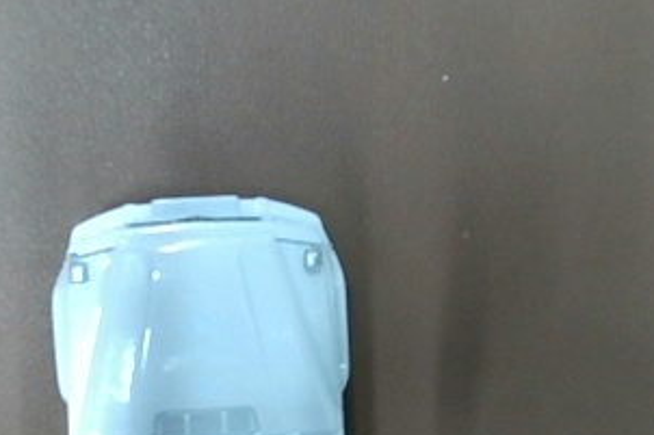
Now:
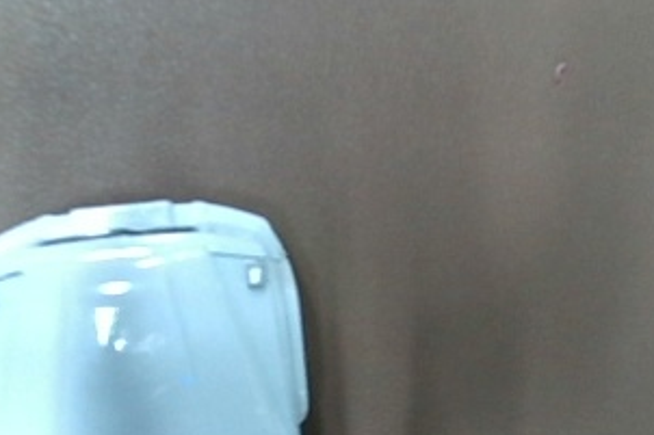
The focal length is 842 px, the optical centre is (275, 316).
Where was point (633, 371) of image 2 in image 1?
out of view
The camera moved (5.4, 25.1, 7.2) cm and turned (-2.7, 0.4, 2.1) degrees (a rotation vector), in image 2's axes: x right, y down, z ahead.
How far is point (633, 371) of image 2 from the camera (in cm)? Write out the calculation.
In image 1: out of view, so can't triangulate
Depth ≈ 15.2 cm
